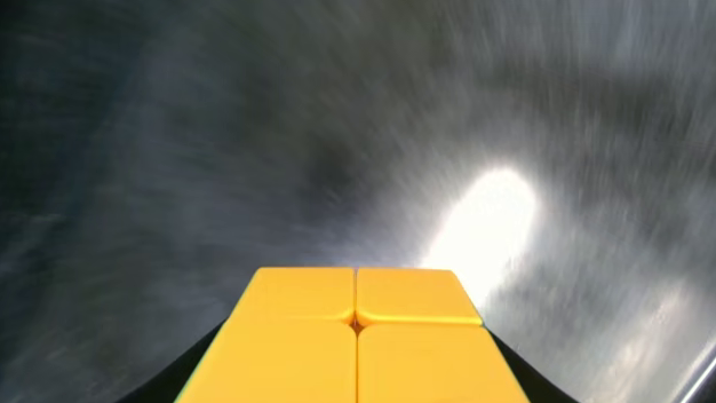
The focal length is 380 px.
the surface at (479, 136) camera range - 212mm
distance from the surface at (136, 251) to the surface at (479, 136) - 213mm
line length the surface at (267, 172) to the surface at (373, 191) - 63mm
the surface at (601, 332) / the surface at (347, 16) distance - 233mm
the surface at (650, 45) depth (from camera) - 203mm
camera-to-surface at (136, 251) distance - 224mm
